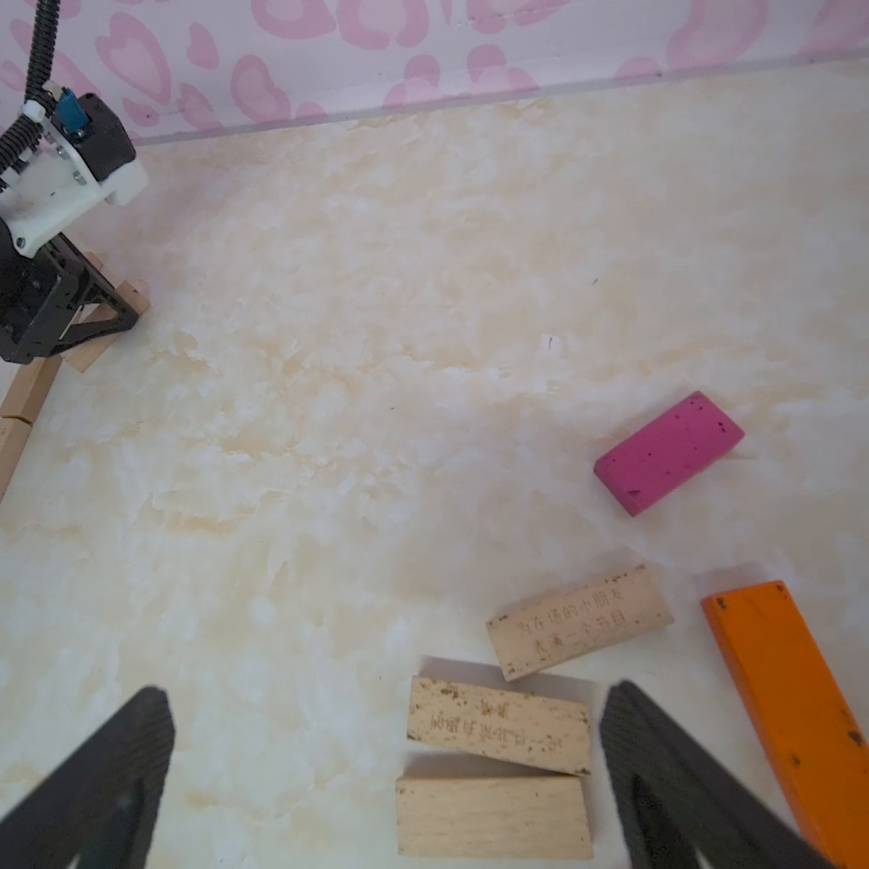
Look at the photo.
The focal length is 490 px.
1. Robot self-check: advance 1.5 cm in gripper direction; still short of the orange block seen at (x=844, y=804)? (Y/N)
Y.
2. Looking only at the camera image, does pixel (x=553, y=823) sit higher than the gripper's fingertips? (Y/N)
N.
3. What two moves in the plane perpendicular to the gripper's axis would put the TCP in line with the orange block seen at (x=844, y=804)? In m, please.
Right by 0.162 m; down by 0.095 m.
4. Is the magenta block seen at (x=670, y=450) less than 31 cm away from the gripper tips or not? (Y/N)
Y.
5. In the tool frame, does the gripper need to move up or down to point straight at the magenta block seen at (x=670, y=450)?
Down.
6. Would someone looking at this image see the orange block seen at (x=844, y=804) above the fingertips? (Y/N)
N.
